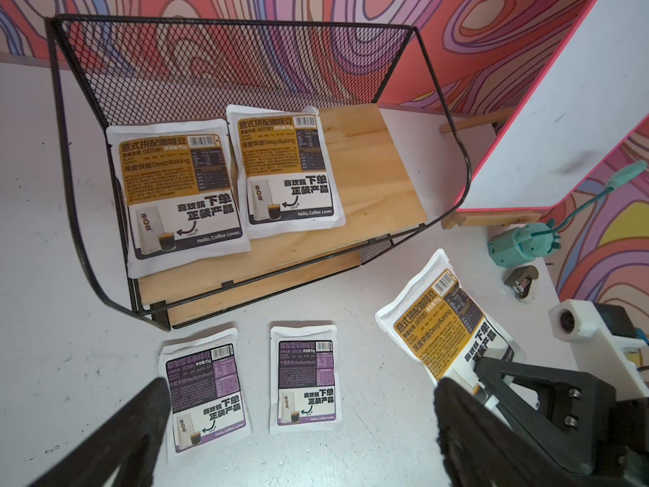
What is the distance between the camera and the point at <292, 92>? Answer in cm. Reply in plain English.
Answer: From the lens, the point at <292, 92> is about 53.0 cm away.
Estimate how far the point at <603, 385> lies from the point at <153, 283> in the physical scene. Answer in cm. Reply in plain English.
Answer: Straight-line distance, the point at <153, 283> to the point at <603, 385>: 35.4 cm.
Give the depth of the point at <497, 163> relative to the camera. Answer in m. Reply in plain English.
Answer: The distance from the camera to the point at <497, 163> is 0.446 m.
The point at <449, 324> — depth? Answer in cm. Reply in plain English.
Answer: Looking through the camera, the point at <449, 324> is about 25.8 cm away.
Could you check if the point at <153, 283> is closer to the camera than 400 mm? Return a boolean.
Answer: True
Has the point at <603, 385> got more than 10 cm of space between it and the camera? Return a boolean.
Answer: True
